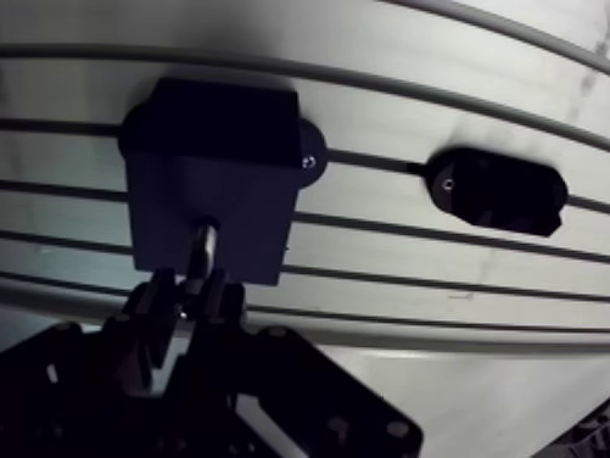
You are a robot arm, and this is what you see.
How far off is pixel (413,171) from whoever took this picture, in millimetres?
281 mm

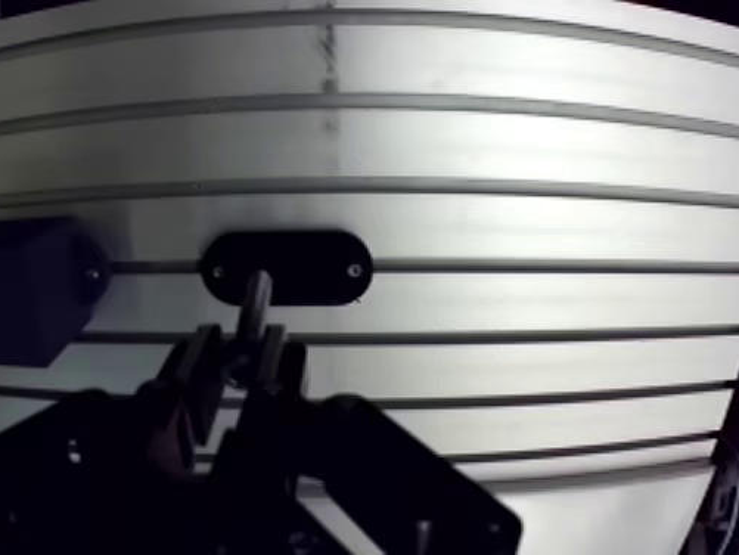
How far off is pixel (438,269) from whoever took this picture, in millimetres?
354 mm

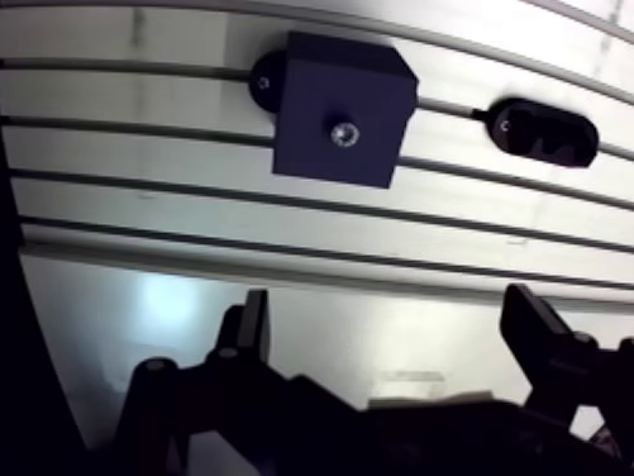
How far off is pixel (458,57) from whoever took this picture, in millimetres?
319 mm

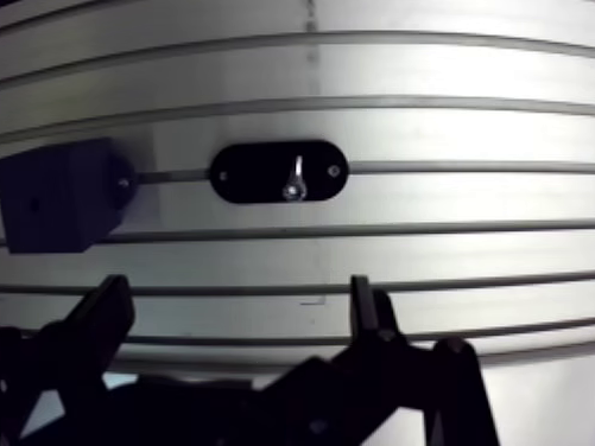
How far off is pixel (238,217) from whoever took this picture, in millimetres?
359 mm

